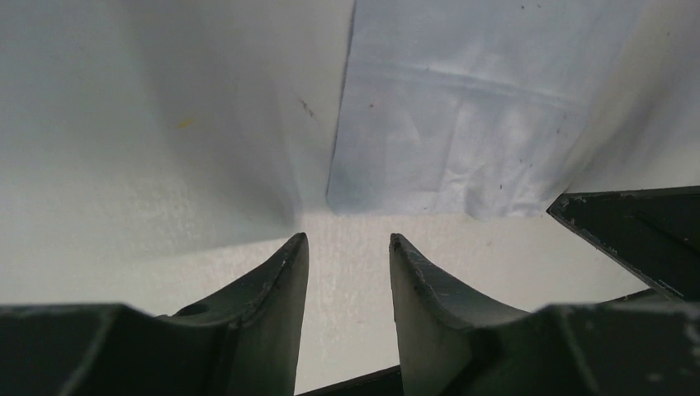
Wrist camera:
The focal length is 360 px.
[INFO] the point at (554, 42) depth: 15.8 centimetres.
[INFO] spatial distance the point at (346, 345) to the cloth located at (446, 124): 13.4 centimetres.
[INFO] the point at (587, 115)–the point at (501, 215) distance: 6.8 centimetres.
[INFO] the cloth located at (446, 124) distance to camera: 15.8 centimetres.
[INFO] depth of the point at (286, 357): 9.6 centimetres.
